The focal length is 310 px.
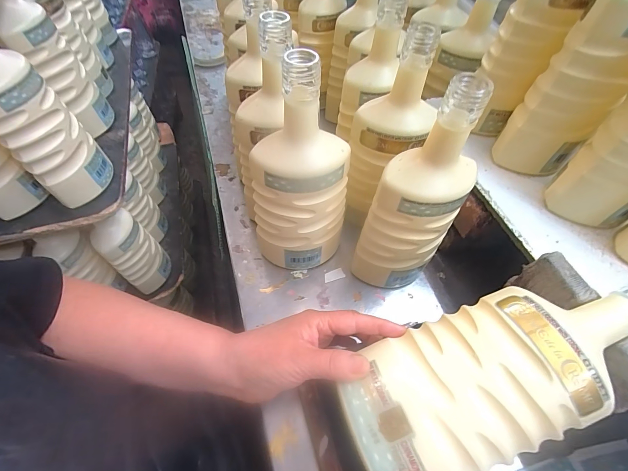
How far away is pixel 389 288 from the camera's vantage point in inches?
15.83

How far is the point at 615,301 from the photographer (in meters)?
0.23

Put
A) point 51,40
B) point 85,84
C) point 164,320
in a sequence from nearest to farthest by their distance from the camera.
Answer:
point 164,320 → point 51,40 → point 85,84

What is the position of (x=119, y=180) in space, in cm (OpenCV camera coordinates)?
(-29.3, -8.2, 46.5)

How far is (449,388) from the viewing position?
214 mm

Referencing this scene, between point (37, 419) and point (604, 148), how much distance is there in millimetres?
472

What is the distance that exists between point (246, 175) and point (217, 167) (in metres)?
0.16

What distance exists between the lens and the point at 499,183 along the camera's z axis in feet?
1.15

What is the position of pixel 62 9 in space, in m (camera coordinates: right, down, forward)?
(-0.385, -0.346, 0.472)

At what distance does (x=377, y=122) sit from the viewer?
1.074 ft

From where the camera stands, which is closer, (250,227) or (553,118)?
(553,118)

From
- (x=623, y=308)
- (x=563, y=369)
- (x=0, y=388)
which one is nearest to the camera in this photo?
(x=0, y=388)

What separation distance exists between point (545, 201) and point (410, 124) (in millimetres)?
171

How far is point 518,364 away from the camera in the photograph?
206 millimetres

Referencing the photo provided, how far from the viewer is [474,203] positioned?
1.170ft

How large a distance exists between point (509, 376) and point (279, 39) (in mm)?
325

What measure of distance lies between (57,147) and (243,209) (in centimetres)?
23.7

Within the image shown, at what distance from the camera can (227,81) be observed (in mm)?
368

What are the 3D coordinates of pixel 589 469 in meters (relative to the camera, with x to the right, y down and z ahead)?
(0.265, 0.225, 0.297)

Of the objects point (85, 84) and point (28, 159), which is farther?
point (85, 84)

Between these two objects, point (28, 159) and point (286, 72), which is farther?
point (28, 159)

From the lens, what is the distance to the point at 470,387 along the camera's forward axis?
0.21 m

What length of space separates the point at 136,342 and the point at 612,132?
1.511 ft
